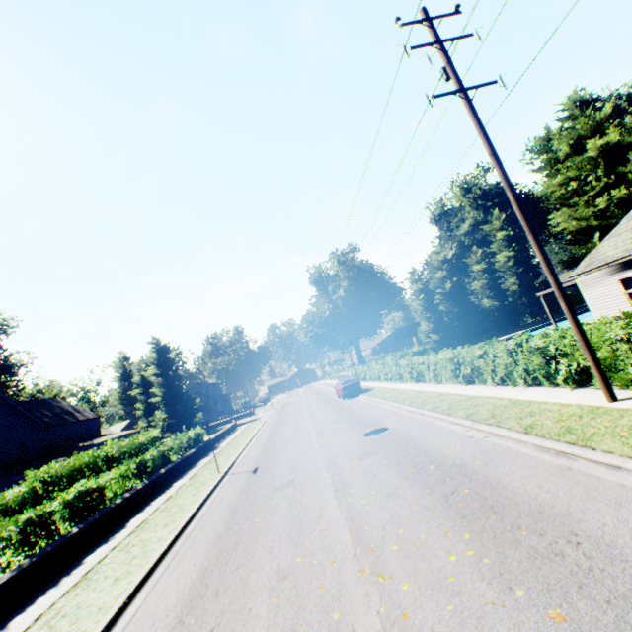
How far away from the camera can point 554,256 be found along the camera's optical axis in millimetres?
78500

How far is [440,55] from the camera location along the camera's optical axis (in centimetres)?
916

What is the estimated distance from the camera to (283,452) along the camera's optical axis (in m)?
14.5

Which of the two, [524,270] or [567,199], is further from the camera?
[524,270]

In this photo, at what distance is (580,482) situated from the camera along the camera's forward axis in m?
5.02

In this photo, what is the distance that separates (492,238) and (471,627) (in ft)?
168

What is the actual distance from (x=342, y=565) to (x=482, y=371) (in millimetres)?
11162

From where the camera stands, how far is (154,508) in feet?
39.7

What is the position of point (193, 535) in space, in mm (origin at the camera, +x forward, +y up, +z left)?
(8305, -5774, 3231)

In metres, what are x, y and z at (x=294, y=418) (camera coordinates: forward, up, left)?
(26.31, -8.51, 1.77)

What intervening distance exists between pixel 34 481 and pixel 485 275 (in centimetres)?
4882

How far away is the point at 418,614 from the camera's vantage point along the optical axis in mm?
3602

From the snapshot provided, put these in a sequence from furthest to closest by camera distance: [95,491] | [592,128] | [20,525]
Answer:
[592,128], [95,491], [20,525]

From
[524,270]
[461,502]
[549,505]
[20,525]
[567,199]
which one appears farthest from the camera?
[524,270]

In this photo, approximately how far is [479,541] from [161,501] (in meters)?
12.7

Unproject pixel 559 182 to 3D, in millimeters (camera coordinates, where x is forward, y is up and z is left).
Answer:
(40188, 17017, -30957)

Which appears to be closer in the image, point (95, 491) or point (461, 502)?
point (461, 502)

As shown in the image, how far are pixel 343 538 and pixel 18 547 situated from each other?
369 inches

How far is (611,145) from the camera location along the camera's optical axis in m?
35.1

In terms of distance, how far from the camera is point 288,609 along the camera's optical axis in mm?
4379

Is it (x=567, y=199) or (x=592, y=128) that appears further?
(x=567, y=199)

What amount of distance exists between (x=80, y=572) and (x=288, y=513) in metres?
5.74

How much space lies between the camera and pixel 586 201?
40.5m
